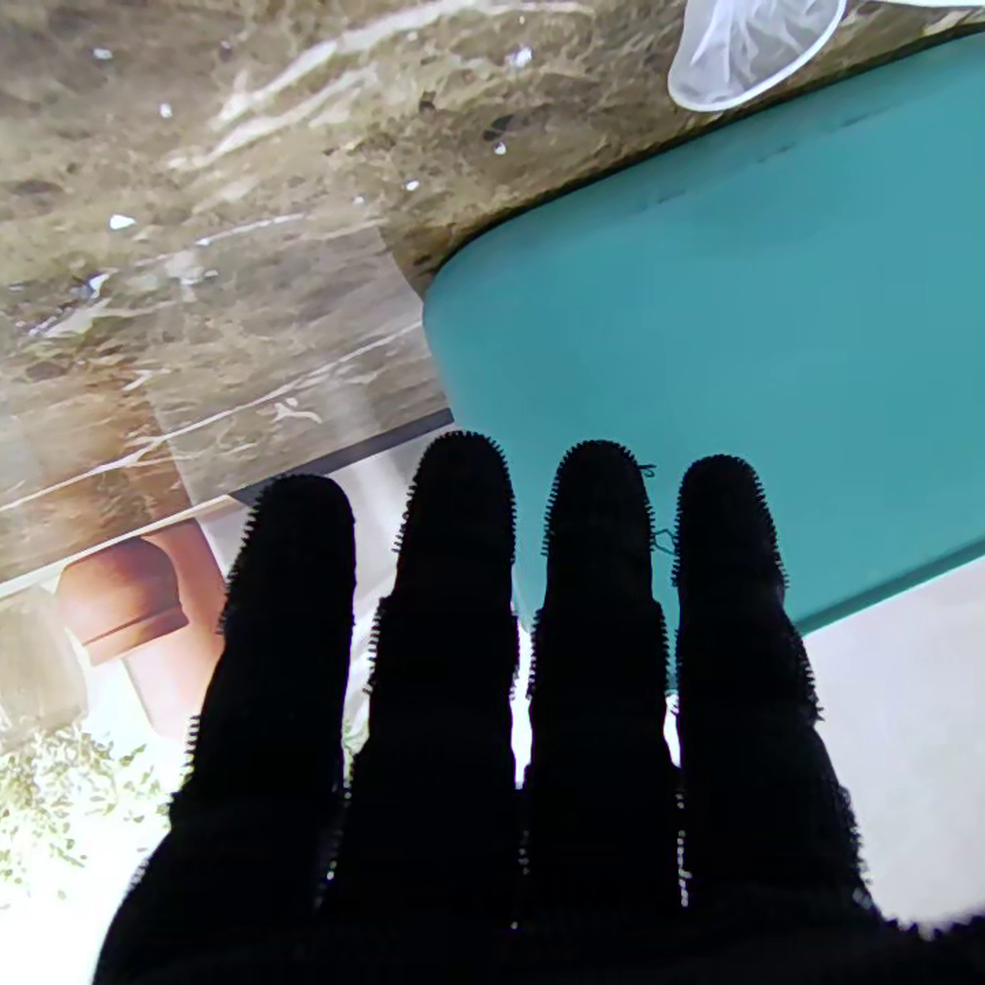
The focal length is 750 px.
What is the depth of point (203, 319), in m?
0.208
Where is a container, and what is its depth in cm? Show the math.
Pixel: (814, 330)
Endpoints: (707, 134), (903, 587)
Size in pixels = sqrt((903 - 707)^2 + (587 - 134)^2) = 494 px
Physical size: about 14.5 cm
Depth = focal length * physical size / size in pixels = 750 * 14.5 / 494 = 22.0 cm
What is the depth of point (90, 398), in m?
0.230
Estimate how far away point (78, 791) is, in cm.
50.6
